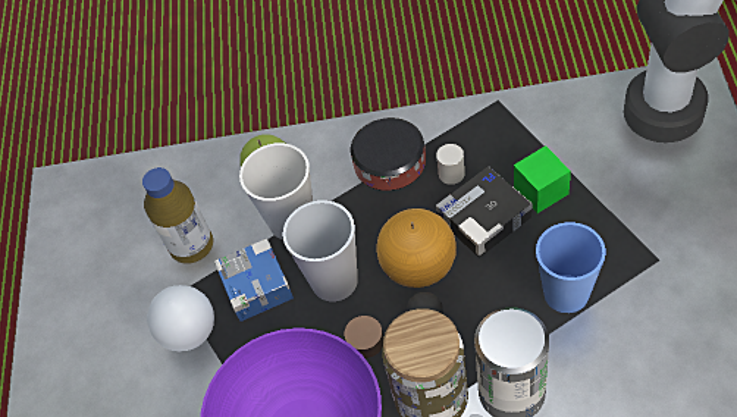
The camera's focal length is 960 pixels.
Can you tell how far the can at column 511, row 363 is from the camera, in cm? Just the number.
83.3
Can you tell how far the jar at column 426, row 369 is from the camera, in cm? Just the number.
83.4
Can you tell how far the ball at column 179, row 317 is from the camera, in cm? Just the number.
97.0
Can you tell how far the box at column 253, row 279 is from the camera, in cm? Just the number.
102.2
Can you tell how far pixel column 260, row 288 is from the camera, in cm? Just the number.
101.5
